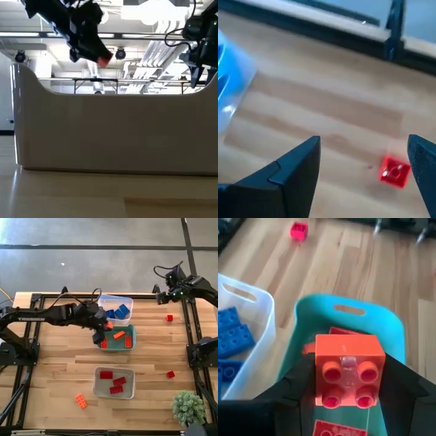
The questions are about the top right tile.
- the loose red block at (393,170)_width: 3.7 centimetres
- distance camera to the loose red block at (393,170): 25.2 centimetres
